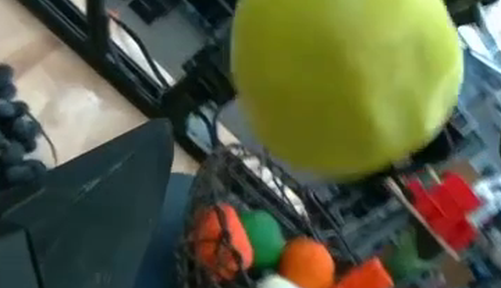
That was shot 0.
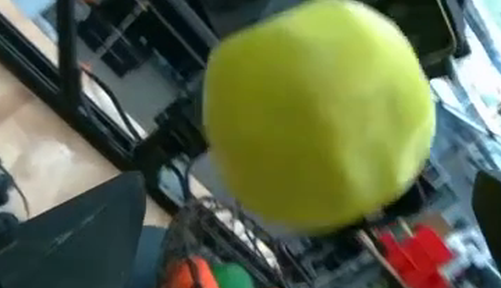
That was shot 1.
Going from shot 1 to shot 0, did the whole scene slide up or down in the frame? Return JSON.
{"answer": "up"}
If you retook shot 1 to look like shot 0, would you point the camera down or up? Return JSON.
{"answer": "down"}
